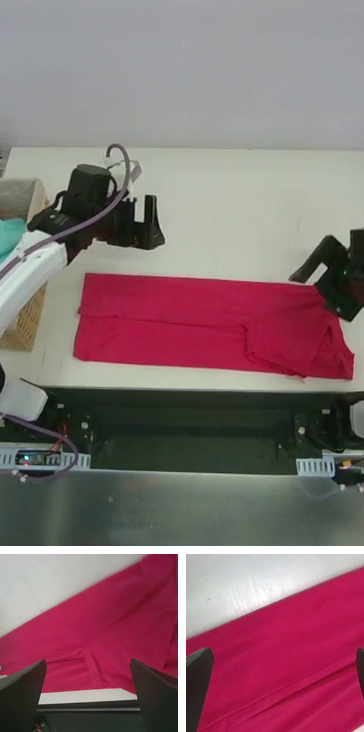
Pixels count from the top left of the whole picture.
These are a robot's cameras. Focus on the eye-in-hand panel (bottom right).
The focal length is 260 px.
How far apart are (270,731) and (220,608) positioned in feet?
0.561

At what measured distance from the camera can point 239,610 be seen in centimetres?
31.6

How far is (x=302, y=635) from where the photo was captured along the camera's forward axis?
337mm

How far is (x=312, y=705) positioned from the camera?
0.355 meters

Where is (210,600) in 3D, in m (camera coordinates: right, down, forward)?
(-0.076, -0.051, 0.304)

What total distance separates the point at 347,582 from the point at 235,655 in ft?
0.580

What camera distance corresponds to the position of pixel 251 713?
1.076 ft

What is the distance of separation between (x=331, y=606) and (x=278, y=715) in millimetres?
158

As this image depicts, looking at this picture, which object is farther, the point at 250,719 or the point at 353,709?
the point at 353,709

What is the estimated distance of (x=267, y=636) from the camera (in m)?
0.324

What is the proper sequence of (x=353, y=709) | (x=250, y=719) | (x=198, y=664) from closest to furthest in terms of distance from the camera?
(x=198, y=664) → (x=250, y=719) → (x=353, y=709)

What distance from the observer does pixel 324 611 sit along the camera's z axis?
341 millimetres

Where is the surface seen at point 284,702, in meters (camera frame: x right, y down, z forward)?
(0.013, 0.076, 0.342)

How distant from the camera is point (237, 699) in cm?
32.2

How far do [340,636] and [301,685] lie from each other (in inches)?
3.37

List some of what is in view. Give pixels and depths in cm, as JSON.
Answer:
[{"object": "crimson shirt", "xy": [337, 640], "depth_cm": 35.2}]

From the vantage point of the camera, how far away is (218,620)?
0.310 metres

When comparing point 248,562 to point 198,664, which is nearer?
point 198,664
